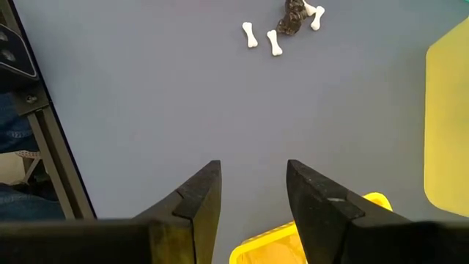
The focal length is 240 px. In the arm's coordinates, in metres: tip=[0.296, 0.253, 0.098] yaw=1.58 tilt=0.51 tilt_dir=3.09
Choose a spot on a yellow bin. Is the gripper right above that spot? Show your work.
Yellow bin: at (274, 248)
Going straight down, the gripper lands at: (242, 170)
Gap right in the image ~ 0.026 m
Gap up in the image ~ -0.066 m
Image right, in the arm's axes = (cos(yaw), sin(yaw)) = (cos(1.58), sin(1.58)) = (-0.009, 1.000)
Image up, in the arm's axes = (-sin(yaw), cos(yaw)) = (-1.000, -0.009)
Move = gap right * image right + gap up * image up = 0.026 * (-0.009, 1.000) + (-0.066) * (-1.000, -0.009) = (0.066, 0.027) m
Target = tip + move = (0.296, 0.253) + (0.066, 0.027) = (0.362, 0.280) m
Distance to move = sqrt(0.066**2 + 0.027**2) = 0.071 m
Lined up (within 0.02 m)? 0.071 >= 0.02, so no
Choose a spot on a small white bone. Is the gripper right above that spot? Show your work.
Small white bone: at (246, 25)
Going straight down, the gripper lands at: (242, 170)
Gap right in the image ~ 0.004 m
Gap up in the image ~ 0.137 m
Image right, in the arm's axes = (cos(yaw), sin(yaw)) = (cos(1.58), sin(1.58)) = (-0.009, 1.000)
Image up, in the arm's axes = (-sin(yaw), cos(yaw)) = (-1.000, -0.009)
Move = gap right * image right + gap up * image up = 0.004 * (-0.009, 1.000) + 0.137 * (-1.000, -0.009) = (-0.137, 0.003) m
Target = tip + move = (0.296, 0.253) + (-0.137, 0.003) = (0.159, 0.256) m
Distance to move = sqrt((-0.137)**2 + 0.003**2) = 0.137 m
Lined up (within 0.02 m)? 0.137 >= 0.02, so no
